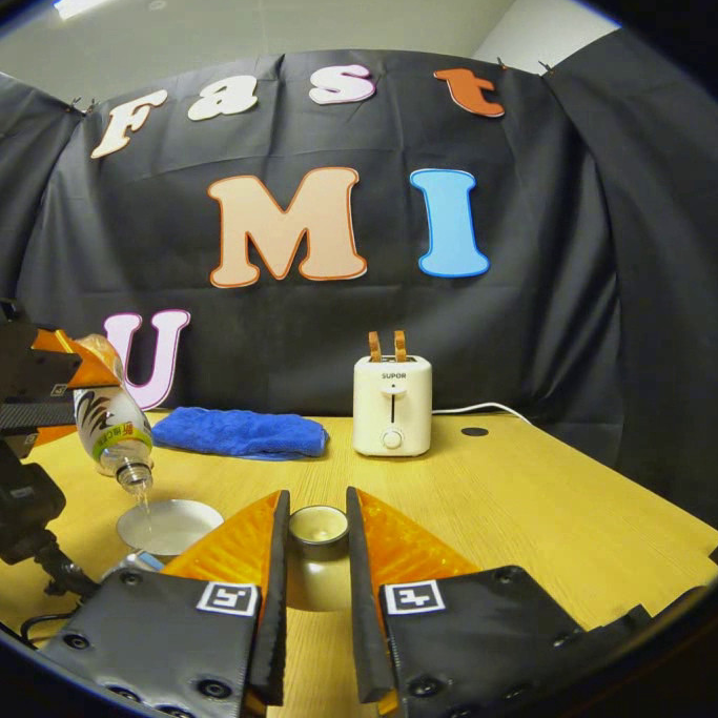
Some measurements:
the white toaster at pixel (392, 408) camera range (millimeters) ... 505
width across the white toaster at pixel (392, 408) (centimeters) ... 12
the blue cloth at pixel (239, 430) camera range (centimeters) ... 60
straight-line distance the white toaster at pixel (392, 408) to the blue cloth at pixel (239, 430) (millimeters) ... 291
